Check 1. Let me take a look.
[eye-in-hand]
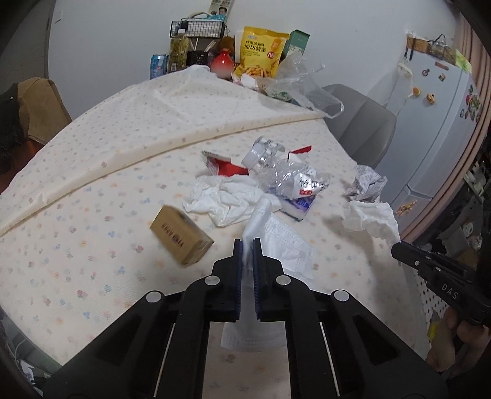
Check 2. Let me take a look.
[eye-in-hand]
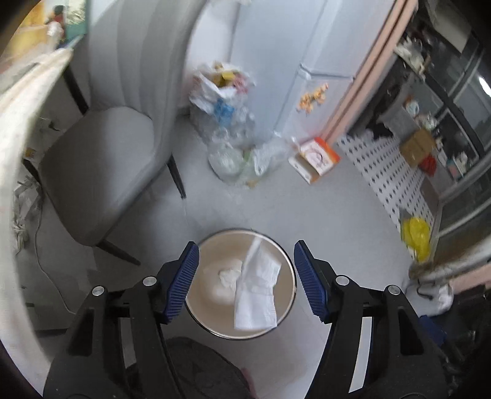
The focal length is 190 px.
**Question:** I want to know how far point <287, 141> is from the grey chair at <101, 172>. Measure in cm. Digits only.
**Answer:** 71

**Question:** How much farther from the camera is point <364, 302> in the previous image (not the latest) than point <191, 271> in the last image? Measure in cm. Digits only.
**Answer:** 5

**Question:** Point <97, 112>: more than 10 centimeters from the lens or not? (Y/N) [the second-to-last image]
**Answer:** Y

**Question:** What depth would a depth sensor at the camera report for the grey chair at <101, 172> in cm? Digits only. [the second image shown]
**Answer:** 38

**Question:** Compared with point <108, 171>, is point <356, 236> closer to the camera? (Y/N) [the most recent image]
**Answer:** N

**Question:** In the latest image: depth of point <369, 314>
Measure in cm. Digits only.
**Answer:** 6

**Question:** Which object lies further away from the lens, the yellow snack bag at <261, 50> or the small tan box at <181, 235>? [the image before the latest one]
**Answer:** yellow snack bag

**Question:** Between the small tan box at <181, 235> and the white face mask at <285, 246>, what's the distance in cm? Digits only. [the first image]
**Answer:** 9

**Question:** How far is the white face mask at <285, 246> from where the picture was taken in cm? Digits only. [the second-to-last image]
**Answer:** 16

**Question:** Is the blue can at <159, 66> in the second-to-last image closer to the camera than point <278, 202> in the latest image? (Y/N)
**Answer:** Y

